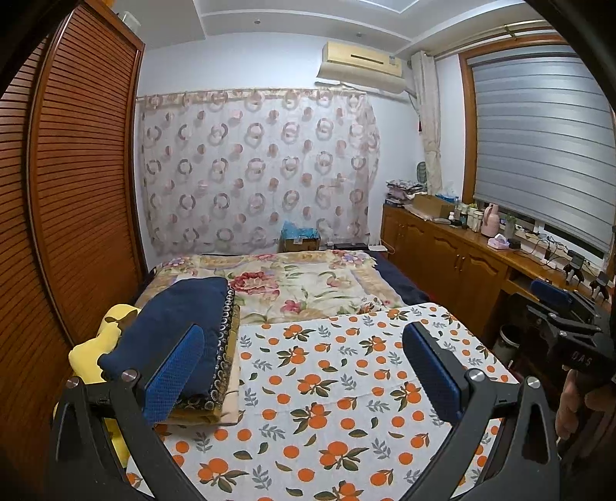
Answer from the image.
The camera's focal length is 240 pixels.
> Hey, which is nearer the camera, the spot at <324, 220> or the spot at <278, 258>?
spot at <278, 258>
> Camera-to-spot at <366, 79> range, in metres?
1.60
> How far is the spot at <290, 400> from me, looking through this camera, in metres?
0.31
> What depth would a depth sensor at the camera report for the spot at <379, 200>, in metres?
2.21
> From the camera's point of view, is the spot at <230, 311> more than 0.6 m away?
no
> How long would a straight line from the spot at <278, 258> to the spot at <162, 94> be, in metres?
1.79
> Work out how far the spot at <162, 94> is from the camera's viewpoint. Give it in metres.
1.44
